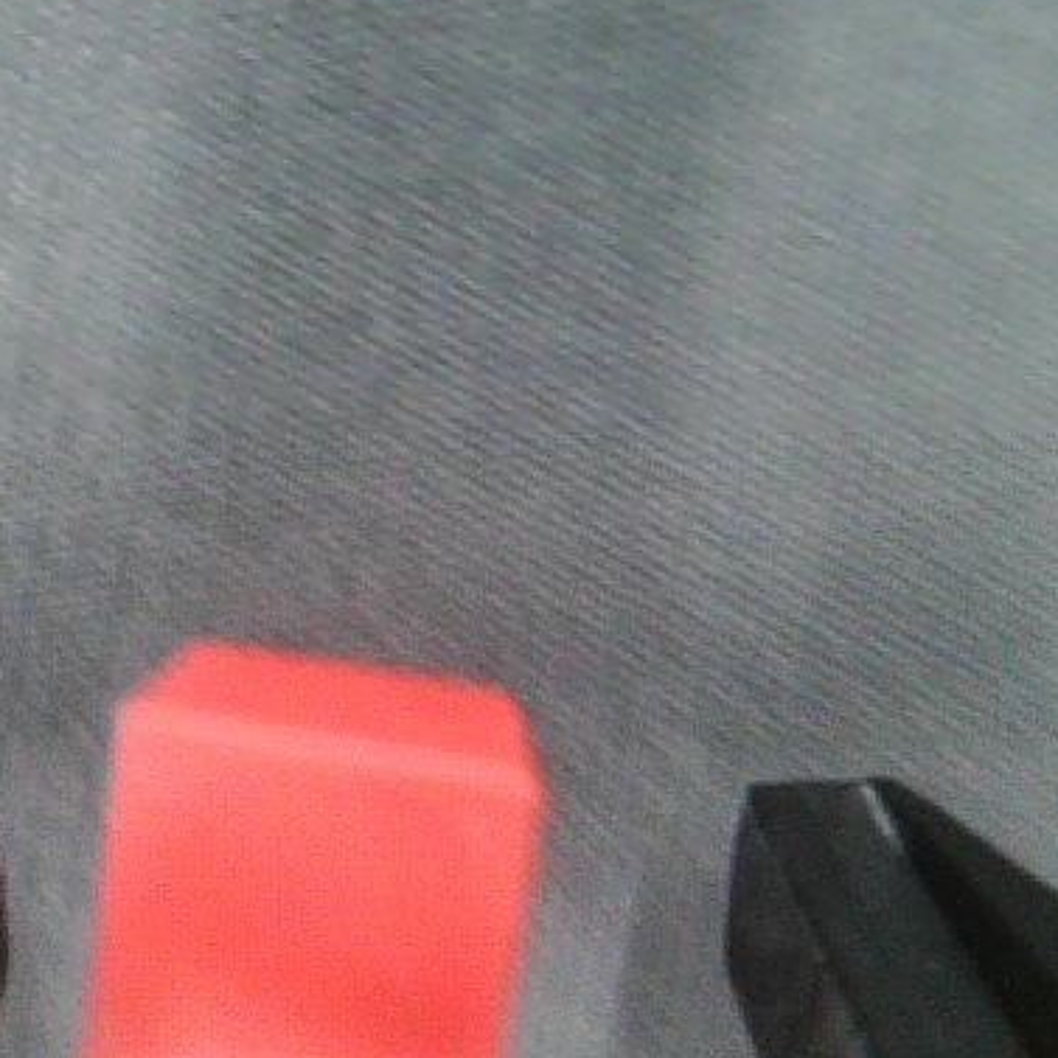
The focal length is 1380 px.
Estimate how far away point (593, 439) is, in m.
0.137
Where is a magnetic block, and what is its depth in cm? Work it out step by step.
Position in the image: (324, 823)
Endpoints: (99, 879), (520, 945)
Span in pixels = sqrt((520 - 99)^2 + (945 - 879)^2) = 426 px
True span ≈ 3.3 cm
Depth = focal length * true span / span in pixels = 1380 * 3.3 / 426 = 10.7 cm
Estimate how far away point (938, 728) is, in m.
0.137
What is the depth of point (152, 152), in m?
0.137
